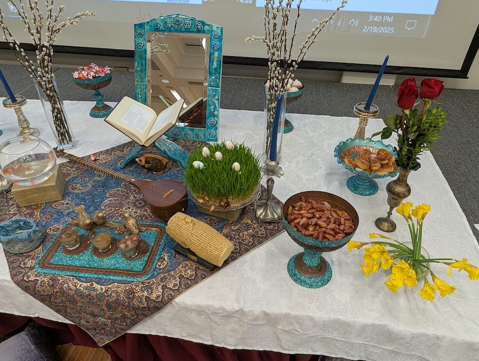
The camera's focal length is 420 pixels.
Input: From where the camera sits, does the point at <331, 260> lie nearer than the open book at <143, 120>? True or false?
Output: True
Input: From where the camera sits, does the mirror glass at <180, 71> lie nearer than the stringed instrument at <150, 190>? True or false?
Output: False
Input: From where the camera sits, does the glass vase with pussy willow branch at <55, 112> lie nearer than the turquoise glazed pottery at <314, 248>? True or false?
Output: False
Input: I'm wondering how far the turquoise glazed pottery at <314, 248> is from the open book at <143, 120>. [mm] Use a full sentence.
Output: As the crow flies, the open book at <143, 120> to the turquoise glazed pottery at <314, 248> is 834 mm.
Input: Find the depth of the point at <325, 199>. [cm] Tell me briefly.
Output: The depth of the point at <325, 199> is 121.9 cm.
